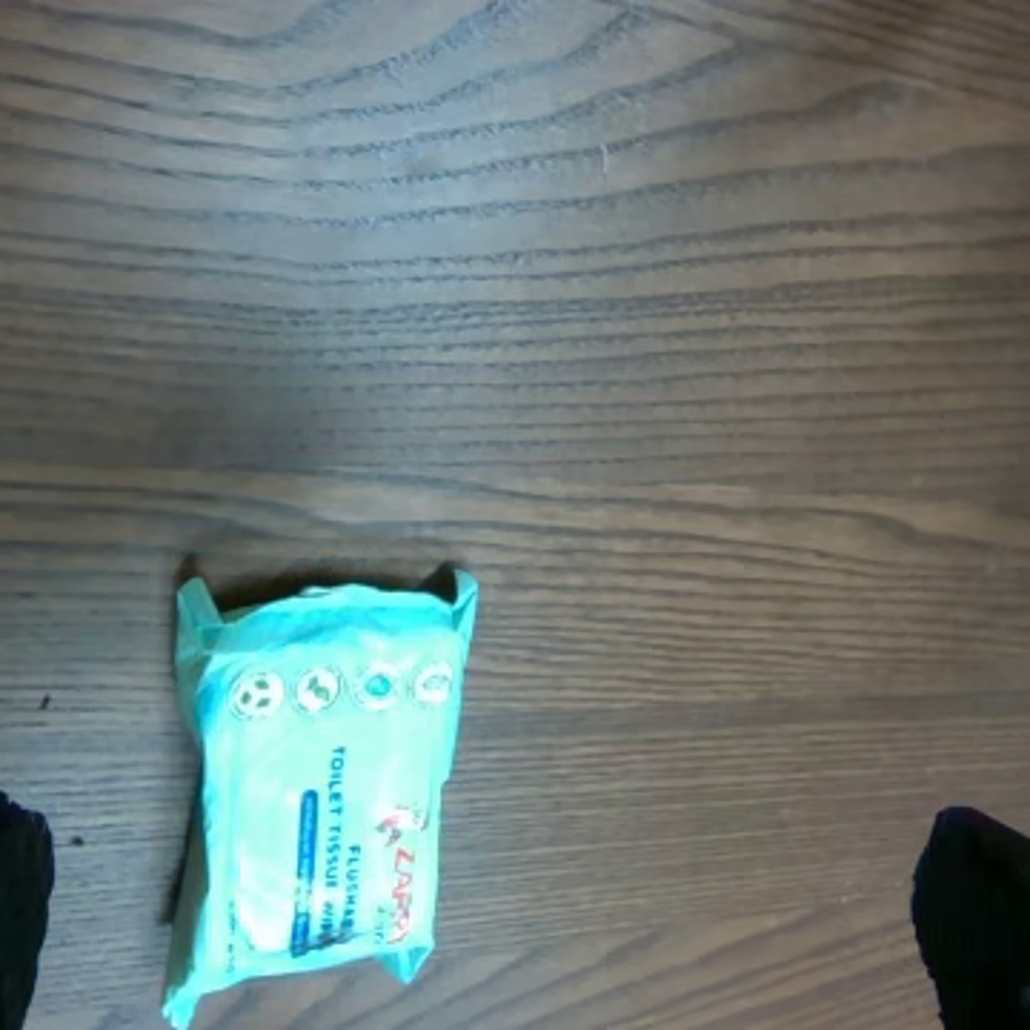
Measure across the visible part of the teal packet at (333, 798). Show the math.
Physical size ≈ 6.4 cm
Opposite edges: (202, 794), (440, 802)
Size in the image = √((440 - 202)² + (802 - 794)²) = 238 px
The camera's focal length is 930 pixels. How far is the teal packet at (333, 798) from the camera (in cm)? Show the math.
Depth = focal length · physical size / size in the image = 930 · 6.4 / 238 = 25.0 cm
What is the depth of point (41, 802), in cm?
24.1
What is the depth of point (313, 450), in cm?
23.4
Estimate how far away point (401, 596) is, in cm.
24.0
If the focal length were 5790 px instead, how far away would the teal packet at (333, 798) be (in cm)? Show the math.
Depth = focal length · physical size / size in the image = 5790 · 6.4 / 238 = 155.7 cm
